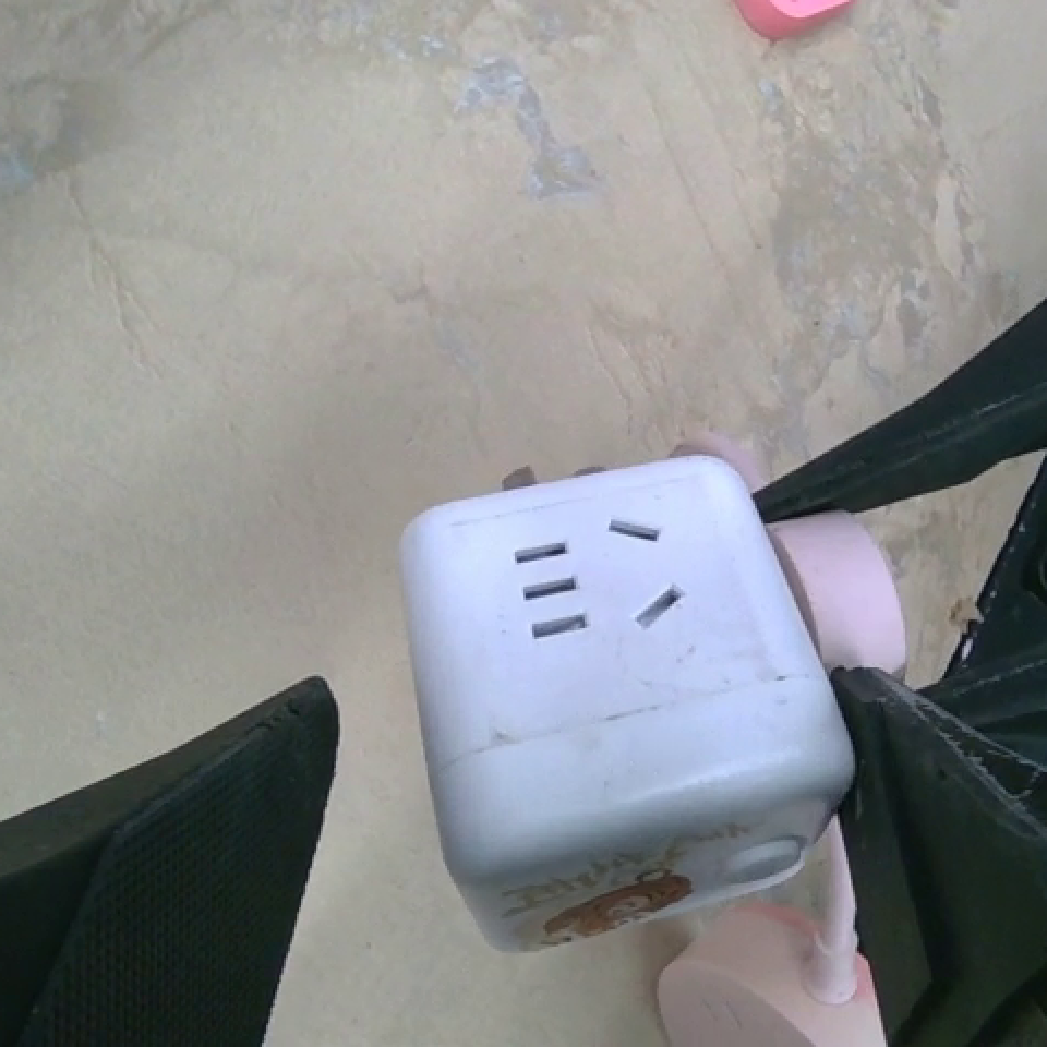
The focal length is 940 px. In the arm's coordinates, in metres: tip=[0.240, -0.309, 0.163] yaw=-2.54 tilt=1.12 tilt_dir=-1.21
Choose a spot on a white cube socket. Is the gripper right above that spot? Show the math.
White cube socket: at (640, 757)
Spot straight below the gripper: (594, 685)
Gap right in the picture ≈ -0.006 m, ignoring height (the point only appears right of the landing spot because of the viewpoint)
Gap up in the picture ≈ -0.010 m
Picture right, in the arm's axes = (cos(yaw), sin(yaw)) = (cos(-2.54), sin(-2.54)) = (-0.824, -0.566)
Picture up, in the arm's axes = (-sin(yaw), cos(yaw)) = (0.566, -0.824)
Move = gap right * picture right + gap up * picture up = -0.006 * (-0.824, -0.566) + (-0.010) * (0.566, -0.824) = (-0.001, 0.012) m
New position = tip + move = (0.240, -0.309) + (-0.001, 0.012) = (0.239, -0.297) m
Length of the move = sqrt((-0.001)^2 + 0.012^2) = 0.012 m
Lined up (within 0.02 m)? 0.012 < 0.02, so yes
